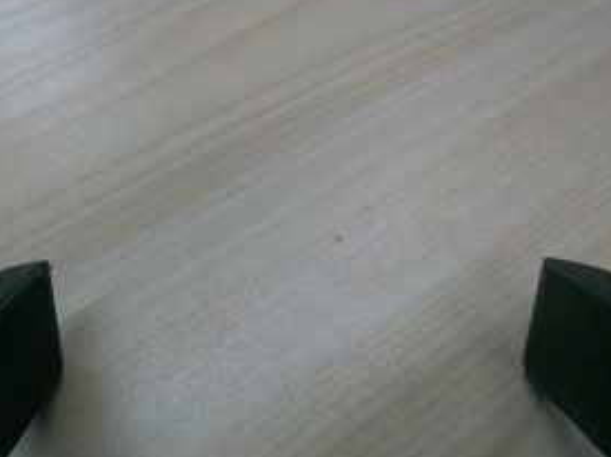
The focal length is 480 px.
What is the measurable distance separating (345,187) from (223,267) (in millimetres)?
37

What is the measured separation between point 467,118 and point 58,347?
0.116m

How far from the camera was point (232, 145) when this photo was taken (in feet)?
0.410

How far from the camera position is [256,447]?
0.094m

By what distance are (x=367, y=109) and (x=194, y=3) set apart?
6.4cm

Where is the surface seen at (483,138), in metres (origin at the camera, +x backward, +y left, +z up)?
(-0.134, -0.047, 0.024)

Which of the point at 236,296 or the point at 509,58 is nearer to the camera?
the point at 236,296

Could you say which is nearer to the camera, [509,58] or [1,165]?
[1,165]

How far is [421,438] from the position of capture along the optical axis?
9.9 centimetres

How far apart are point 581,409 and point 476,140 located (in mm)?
74

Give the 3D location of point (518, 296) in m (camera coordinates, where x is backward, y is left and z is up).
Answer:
(-0.115, -0.048, -0.016)

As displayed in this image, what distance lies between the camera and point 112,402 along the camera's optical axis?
94mm

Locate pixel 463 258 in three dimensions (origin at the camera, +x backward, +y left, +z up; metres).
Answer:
(-0.117, -0.037, -0.007)

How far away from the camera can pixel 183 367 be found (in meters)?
0.099

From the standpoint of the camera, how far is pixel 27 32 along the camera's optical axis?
13.6 centimetres

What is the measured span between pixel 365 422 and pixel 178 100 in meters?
0.093

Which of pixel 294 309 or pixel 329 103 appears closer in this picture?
pixel 294 309

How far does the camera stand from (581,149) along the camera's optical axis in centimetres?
13.5

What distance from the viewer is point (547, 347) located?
0.290ft

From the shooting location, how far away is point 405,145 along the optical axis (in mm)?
131

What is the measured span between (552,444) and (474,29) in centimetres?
11.6
